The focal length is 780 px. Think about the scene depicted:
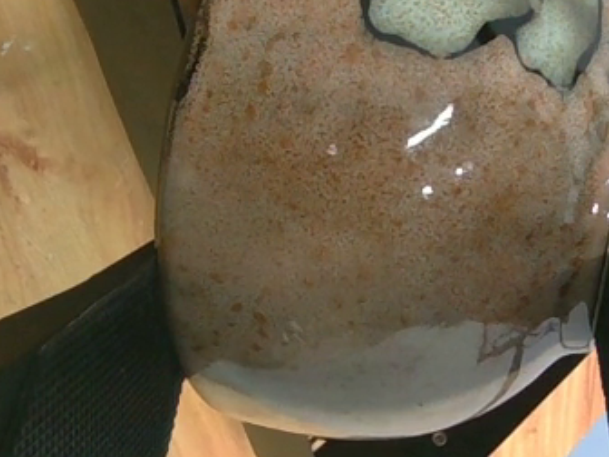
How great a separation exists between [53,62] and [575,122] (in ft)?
0.431

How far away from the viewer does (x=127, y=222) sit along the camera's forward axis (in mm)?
229

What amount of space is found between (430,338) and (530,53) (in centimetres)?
4.3

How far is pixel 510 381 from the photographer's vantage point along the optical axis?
0.394ft

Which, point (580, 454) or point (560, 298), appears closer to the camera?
point (560, 298)

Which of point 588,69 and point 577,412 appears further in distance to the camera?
point 577,412

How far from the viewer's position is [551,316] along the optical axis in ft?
0.379

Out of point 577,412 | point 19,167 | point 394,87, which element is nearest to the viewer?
point 394,87

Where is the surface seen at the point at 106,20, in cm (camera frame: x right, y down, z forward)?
(-4.1, -4.3, 16.6)

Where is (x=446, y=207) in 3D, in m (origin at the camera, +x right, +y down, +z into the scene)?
(0.019, -0.003, 0.104)

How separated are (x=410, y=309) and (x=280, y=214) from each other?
0.073 ft

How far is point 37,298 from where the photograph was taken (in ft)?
0.734

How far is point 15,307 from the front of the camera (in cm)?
22.1

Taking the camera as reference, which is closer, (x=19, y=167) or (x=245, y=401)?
(x=245, y=401)

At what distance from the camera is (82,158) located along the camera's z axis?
210mm

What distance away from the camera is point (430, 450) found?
30.4cm

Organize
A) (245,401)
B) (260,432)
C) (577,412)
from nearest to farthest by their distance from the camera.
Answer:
(245,401) → (260,432) → (577,412)

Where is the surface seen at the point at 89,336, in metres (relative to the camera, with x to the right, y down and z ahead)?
(-0.026, 0.013, 0.102)

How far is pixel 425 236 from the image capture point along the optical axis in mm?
106

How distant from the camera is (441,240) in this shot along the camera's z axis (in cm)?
10.6

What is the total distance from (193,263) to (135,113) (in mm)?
84

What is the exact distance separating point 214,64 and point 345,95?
0.060 ft
